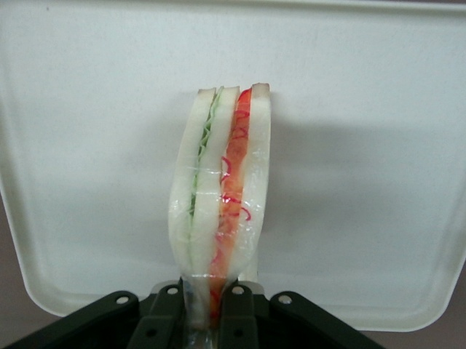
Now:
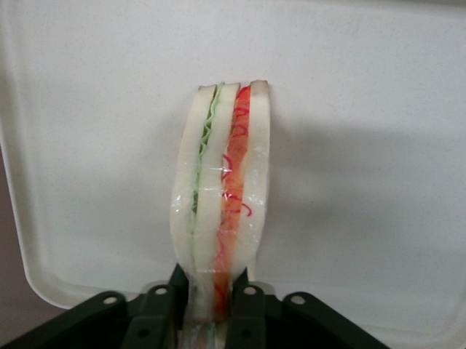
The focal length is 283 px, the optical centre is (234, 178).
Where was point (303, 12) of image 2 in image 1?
[265, 26]
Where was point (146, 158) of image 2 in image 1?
[134, 167]
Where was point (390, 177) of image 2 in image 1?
[358, 167]
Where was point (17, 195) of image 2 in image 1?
[12, 212]
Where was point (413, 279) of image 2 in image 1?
[388, 259]
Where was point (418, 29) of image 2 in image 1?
[367, 35]
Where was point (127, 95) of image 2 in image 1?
[111, 111]
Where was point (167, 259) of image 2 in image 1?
[161, 261]
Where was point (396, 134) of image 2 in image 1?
[359, 128]
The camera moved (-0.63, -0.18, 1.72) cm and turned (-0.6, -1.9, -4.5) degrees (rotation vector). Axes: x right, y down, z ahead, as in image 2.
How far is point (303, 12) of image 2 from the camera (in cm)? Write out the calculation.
Match in image 1: (265, 26)
Lens distortion: small
With the camera's turn undone = (265, 26) rotated by (0.6, 1.9, 4.5) degrees = (287, 25)
Disparity in x = 287 - 303 = -16 px
Pixels from centre = 287 - 234 = 53 px
Depth = (focal length * move right - pixels from centre * move ahead) / disparity = (283 * (-0.63) - 53 * 1.72) / (-16) = (-178.29 - 91.16) / (-16) = -269.45 / (-16) = 16.8 cm
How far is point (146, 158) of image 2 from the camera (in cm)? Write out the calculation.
Match in image 1: (134, 167)
Lens distortion: small
With the camera's turn undone = (134, 167) rotated by (0.6, 1.9, 4.5) degrees = (146, 157)
Disparity in y = 157 - 158 = -1 px, too small to triangulate
Depth by eye: about 20.9 cm
